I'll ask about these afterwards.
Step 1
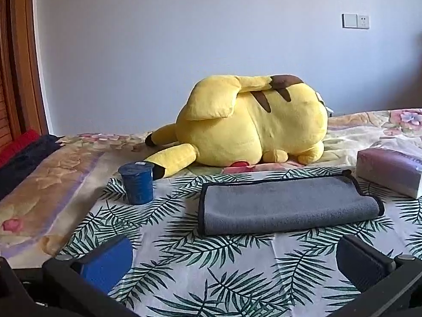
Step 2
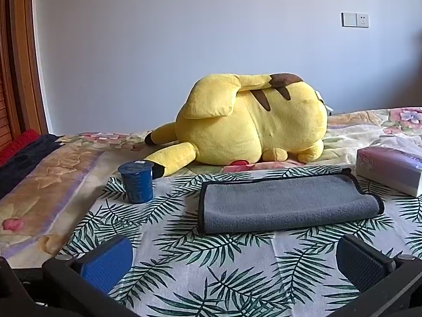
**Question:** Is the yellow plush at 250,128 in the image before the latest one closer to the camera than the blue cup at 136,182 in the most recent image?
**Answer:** No.

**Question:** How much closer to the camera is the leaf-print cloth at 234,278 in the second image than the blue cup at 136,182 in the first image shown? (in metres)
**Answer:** 0.179 m.

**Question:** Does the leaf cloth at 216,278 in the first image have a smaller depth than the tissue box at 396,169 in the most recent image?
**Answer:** Yes.

